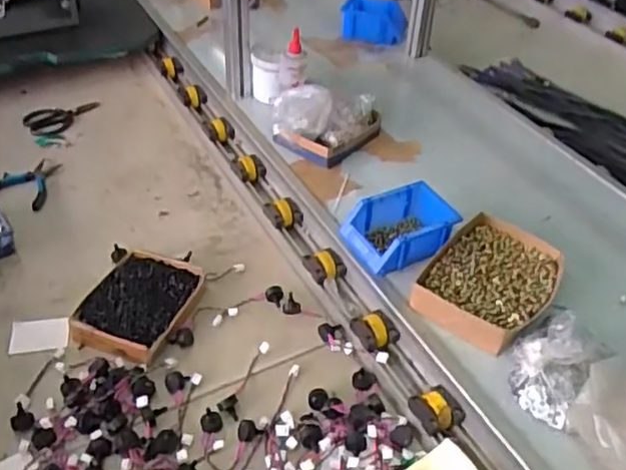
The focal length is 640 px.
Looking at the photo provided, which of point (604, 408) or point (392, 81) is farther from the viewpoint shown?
point (392, 81)

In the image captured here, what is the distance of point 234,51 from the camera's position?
1.263m

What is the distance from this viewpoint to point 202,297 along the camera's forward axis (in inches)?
40.20

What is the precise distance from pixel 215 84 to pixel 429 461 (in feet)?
2.855

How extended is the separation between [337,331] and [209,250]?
26.7 cm

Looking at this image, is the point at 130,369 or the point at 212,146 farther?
the point at 212,146

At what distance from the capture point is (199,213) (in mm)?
1138

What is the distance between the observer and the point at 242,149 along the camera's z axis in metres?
1.243

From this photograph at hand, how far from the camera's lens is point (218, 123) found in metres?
1.266

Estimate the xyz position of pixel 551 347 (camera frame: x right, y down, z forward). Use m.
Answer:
(0.287, 0.135, 0.773)

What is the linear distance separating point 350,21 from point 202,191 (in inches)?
23.79

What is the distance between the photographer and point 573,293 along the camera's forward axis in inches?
39.16

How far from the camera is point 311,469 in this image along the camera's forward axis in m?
0.796

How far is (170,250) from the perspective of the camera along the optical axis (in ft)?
3.448

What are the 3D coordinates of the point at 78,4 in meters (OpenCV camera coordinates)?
(-0.517, -0.509, 1.408)

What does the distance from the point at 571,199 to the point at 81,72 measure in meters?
1.083

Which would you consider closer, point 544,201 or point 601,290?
point 601,290

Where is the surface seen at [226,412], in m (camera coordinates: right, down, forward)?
(-0.114, 0.235, 0.854)

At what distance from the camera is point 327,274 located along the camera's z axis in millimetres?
1002

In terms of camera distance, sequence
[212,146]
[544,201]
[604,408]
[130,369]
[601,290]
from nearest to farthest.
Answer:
[604,408] < [130,369] < [601,290] < [544,201] < [212,146]

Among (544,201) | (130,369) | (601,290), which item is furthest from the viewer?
(544,201)

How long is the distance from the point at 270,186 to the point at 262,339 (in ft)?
1.050

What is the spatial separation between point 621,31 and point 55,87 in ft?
4.805
